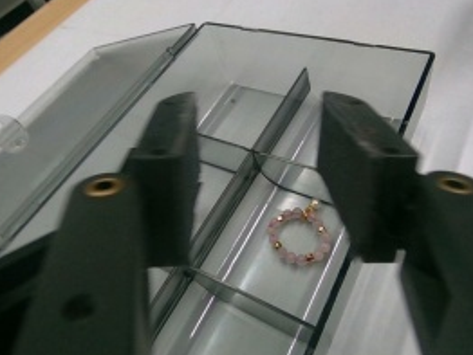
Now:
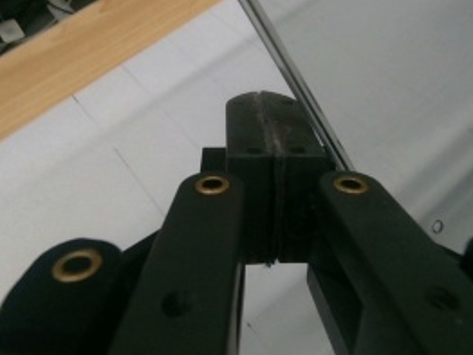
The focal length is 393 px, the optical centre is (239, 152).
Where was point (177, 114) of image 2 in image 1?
out of view
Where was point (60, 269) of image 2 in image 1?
on the gripper
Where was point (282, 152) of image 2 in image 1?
on the gripper
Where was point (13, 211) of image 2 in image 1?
out of view
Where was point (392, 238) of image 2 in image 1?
on the gripper
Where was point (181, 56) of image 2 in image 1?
out of view
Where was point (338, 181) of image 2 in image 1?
on the gripper
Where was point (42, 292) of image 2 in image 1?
on the gripper
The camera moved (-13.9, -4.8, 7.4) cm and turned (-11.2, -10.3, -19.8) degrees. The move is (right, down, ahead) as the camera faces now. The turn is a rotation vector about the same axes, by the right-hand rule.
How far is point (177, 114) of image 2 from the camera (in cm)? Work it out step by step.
In image 1: out of view, so can't triangulate
Depth ≈ 19.4 cm
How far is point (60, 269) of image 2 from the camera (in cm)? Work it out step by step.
In image 1: it moves with the camera, so can't triangulate
Depth ≈ 6.1 cm
